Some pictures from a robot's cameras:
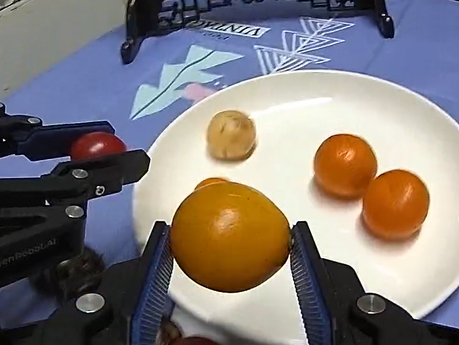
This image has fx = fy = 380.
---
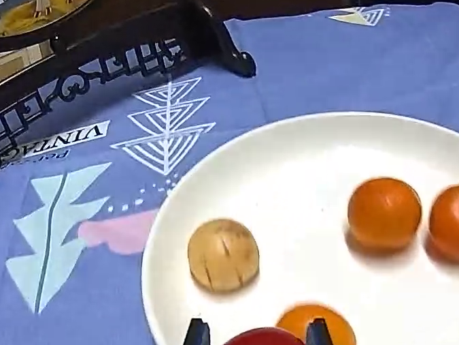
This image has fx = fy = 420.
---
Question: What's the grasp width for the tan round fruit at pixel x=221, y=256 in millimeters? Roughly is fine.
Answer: 40 mm.

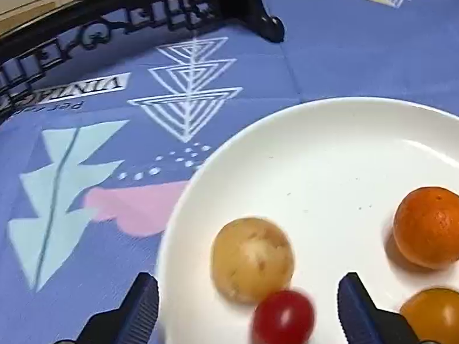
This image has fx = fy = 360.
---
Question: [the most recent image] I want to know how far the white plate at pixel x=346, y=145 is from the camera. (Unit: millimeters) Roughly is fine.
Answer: 240 mm.

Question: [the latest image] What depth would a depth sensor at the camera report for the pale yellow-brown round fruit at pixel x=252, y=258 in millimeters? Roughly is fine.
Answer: 161 mm.

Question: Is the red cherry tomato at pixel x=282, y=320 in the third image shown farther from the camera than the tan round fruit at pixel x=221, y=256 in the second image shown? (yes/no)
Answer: No.

